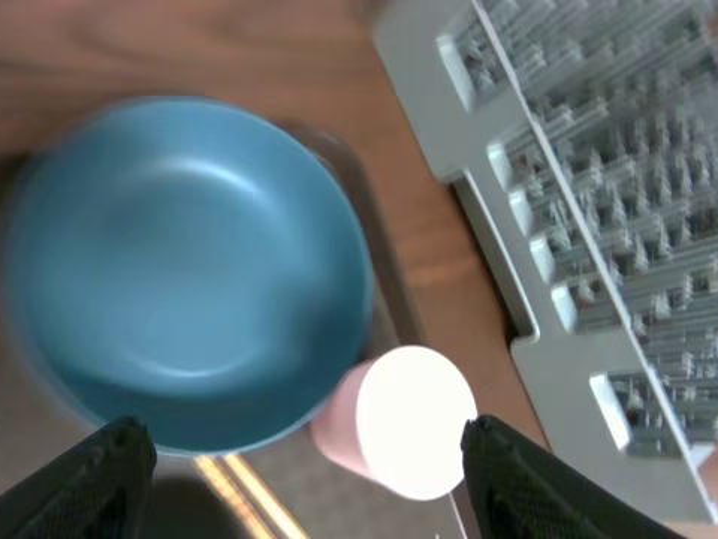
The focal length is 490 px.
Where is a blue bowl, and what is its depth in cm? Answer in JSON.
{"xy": [186, 283], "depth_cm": 30.9}
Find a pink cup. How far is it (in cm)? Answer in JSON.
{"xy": [388, 424], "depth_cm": 24.4}
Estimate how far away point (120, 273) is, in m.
0.293
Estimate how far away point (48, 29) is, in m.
0.318
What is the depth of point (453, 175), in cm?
41.4
